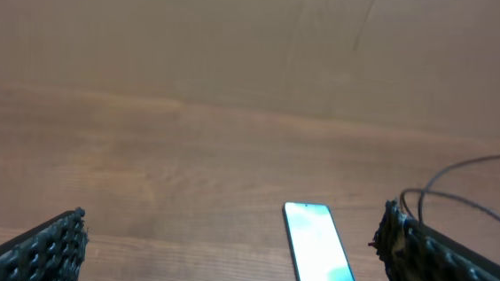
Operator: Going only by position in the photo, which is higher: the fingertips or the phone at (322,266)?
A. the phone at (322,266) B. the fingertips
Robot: B
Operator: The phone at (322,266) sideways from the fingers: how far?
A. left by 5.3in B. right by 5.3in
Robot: B
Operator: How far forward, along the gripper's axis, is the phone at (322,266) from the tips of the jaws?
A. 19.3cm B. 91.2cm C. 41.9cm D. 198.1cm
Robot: A
